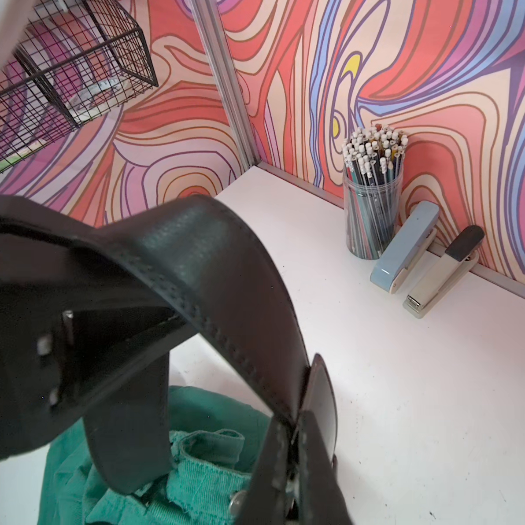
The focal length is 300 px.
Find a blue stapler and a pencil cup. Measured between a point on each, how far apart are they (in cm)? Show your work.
Blue stapler: at (414, 237), depth ≈ 46.0 cm
Pencil cup: at (370, 202), depth ≈ 43.0 cm
Offset across the image ≈ 8.8 cm
Depth offset = 46.0 - 43.0 = 3.0 cm
Straight-line distance = sqrt(offset across the image^2 + depth offset^2) = sqrt(8.8^2 + 3.0^2) = 9.3 cm
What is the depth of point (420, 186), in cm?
49.2
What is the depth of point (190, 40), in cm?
55.9
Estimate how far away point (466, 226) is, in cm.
47.6
